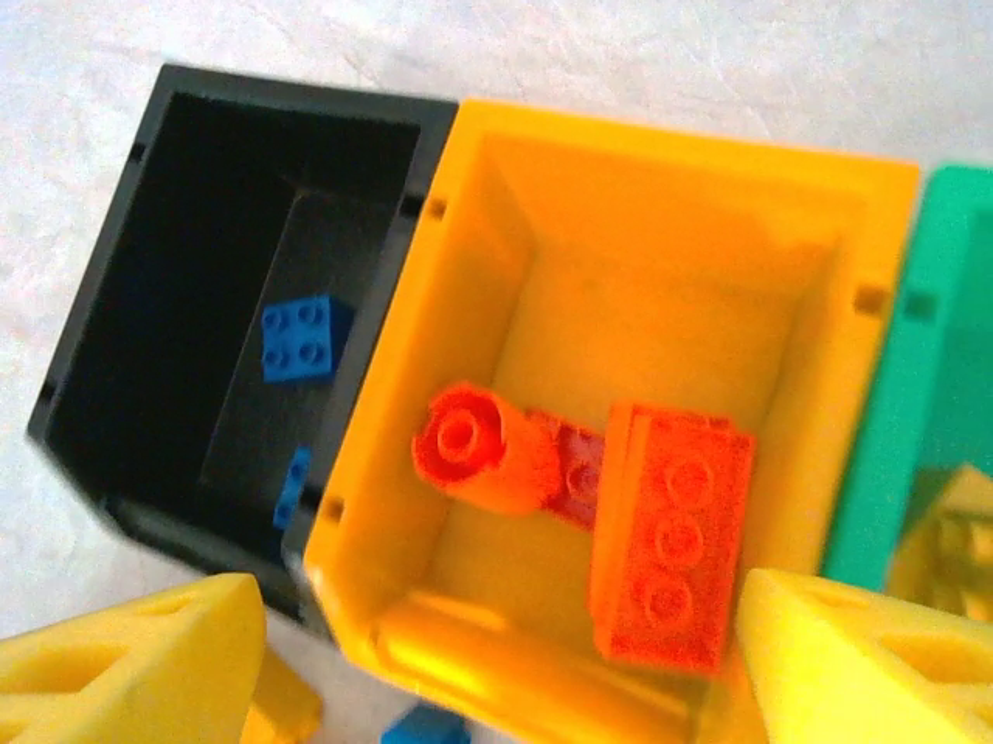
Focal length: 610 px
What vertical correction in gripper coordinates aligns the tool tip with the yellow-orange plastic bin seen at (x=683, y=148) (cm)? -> 5.6 centimeters up
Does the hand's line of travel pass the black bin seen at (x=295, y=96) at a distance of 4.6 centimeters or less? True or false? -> false
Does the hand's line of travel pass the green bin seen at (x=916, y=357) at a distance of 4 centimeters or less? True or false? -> false
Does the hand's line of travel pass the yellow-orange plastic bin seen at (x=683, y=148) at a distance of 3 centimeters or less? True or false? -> false
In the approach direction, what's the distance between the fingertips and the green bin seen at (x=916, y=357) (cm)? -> 5.4 centimeters
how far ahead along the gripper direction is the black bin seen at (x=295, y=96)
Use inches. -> 5.9 inches
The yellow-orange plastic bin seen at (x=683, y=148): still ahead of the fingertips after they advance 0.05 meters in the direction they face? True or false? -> true
